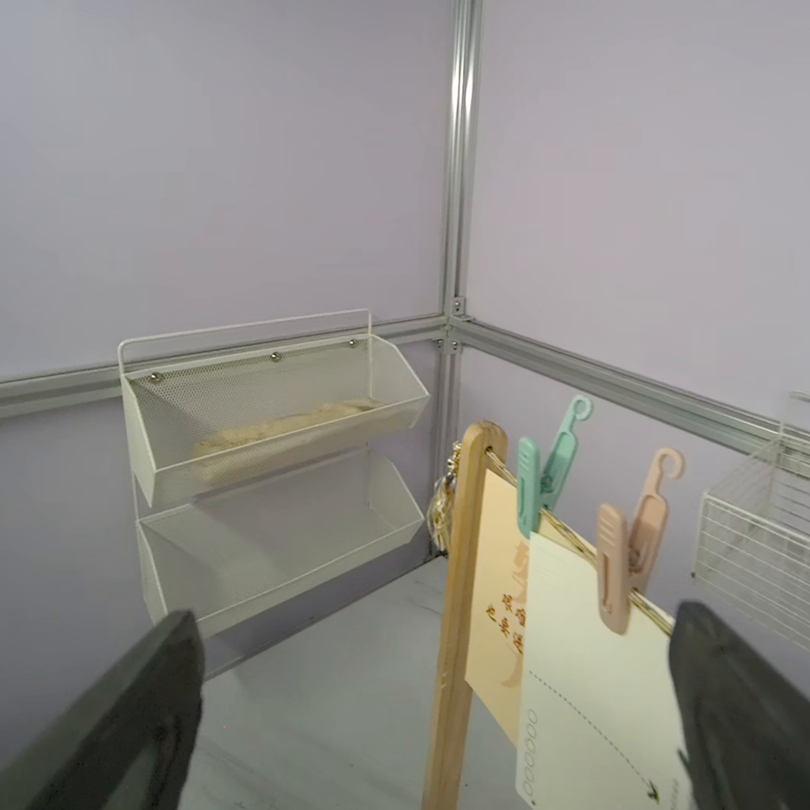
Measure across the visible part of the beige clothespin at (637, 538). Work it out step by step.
True span ≈ 2.8 cm
Endpoints: (597, 527), (660, 545)
Span in pixels = sqrt((660 - 597)^2 + (545 - 527)^2) = 66 px
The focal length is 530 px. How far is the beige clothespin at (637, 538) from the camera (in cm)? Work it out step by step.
Distance from the camera = focal length * true span / span in pixels = 530 * 2.8 / 66 = 22.5 cm
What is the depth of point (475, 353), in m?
0.862
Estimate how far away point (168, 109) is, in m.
0.572
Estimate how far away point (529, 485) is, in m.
0.280
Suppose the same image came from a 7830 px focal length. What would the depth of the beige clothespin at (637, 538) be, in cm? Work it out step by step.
Distance from the camera = focal length * true span / span in pixels = 7830 * 2.8 / 66 = 332.2 cm
